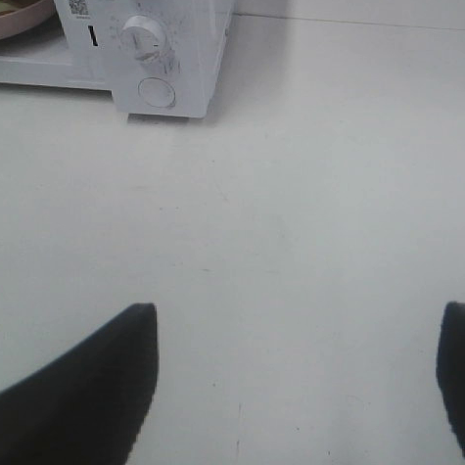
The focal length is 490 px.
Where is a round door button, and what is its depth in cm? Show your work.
Position in the image: (156, 92)
Endpoints: (139, 92), (174, 92)
Apparent span = 174 - 139 = 35 px
True span ≈ 3.5 cm
Depth = focal length * true span / apparent span = 490 * 3.5 / 35 = 49.0 cm
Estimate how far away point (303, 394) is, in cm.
35.6
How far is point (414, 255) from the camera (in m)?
0.440
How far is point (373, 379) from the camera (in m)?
0.366
